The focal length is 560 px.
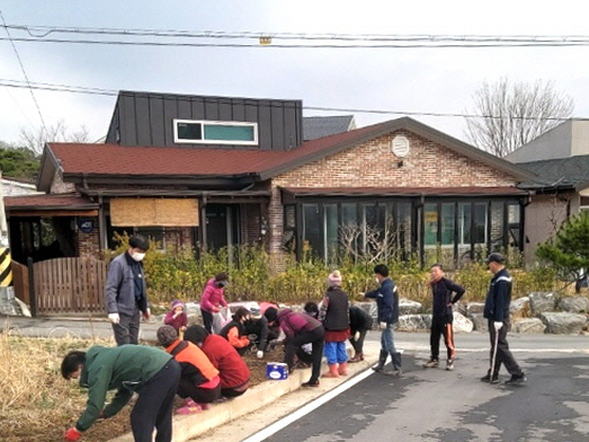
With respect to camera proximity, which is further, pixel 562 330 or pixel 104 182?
pixel 104 182

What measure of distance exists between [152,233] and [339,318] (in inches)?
433

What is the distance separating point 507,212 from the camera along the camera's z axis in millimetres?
19180

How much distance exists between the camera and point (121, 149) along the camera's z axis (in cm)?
1954

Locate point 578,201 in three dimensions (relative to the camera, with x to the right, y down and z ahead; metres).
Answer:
(9.46, -0.65, 18.99)

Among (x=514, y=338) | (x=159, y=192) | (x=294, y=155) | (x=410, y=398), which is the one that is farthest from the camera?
(x=294, y=155)

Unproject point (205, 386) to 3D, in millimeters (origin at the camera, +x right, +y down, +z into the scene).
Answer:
(-874, 1621, 5467)

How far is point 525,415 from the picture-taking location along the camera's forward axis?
20.8ft

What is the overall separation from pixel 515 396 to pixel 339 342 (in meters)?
2.36

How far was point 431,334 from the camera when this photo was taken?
8.92 metres

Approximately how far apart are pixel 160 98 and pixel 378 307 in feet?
48.5

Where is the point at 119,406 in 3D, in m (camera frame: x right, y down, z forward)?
(-1.48, 1.57, 4.68)

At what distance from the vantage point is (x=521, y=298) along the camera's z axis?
14509 millimetres

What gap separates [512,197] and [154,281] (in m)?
12.3

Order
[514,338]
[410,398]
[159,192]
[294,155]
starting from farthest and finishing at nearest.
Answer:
1. [294,155]
2. [159,192]
3. [514,338]
4. [410,398]

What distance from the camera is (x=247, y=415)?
6270 mm

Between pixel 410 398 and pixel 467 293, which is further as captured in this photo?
pixel 467 293

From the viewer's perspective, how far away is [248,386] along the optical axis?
6.66 meters

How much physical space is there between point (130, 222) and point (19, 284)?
11.8ft

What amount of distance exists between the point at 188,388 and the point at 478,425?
306cm

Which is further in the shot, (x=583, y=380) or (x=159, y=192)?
(x=159, y=192)

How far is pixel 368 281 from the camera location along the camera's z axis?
14128 millimetres

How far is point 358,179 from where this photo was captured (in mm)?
18194
